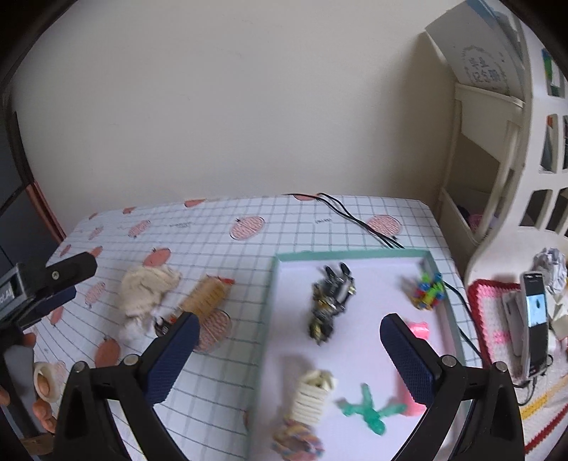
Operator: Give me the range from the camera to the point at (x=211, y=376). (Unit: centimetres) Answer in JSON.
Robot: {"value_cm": 21.9}
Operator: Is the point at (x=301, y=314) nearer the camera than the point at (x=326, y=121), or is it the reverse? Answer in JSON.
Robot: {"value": "point at (x=301, y=314)"}
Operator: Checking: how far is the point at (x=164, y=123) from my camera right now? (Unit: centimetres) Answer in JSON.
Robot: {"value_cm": 44.3}
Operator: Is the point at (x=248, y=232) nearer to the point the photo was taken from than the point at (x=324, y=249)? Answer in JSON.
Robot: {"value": false}
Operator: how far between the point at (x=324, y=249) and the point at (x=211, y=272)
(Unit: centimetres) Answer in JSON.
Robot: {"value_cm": 18.7}
